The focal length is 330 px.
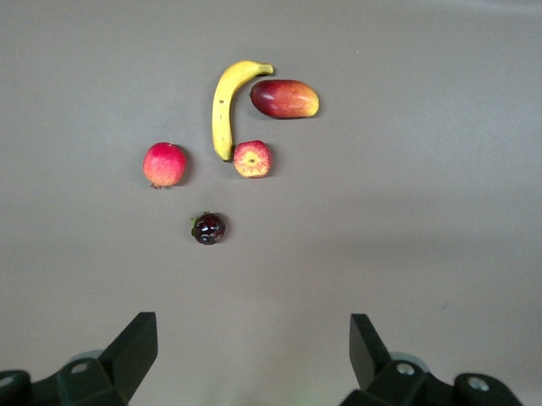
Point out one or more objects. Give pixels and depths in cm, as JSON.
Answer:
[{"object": "banana", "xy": [225, 106], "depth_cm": 58.5}, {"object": "apple", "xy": [252, 158], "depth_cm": 56.9}]

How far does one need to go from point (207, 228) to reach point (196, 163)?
0.429 ft

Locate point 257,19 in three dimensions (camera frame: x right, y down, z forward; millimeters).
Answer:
(-29, -343, 594)

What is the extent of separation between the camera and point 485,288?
653 mm

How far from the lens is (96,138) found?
636 millimetres

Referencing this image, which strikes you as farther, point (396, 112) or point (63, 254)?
point (63, 254)

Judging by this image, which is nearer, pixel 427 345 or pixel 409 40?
pixel 409 40

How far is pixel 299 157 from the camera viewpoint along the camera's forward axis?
2.067ft

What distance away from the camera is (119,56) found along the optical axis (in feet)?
2.006

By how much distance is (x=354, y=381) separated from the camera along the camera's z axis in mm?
695

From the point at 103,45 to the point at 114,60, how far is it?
34 millimetres

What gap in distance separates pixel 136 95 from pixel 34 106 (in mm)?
204

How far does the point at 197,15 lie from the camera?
597mm

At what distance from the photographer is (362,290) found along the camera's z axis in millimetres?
664

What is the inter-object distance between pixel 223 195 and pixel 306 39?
1.082ft

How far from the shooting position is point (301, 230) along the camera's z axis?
2.135 feet

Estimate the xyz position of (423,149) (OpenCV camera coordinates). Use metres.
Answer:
(0.284, -0.109, 0.618)
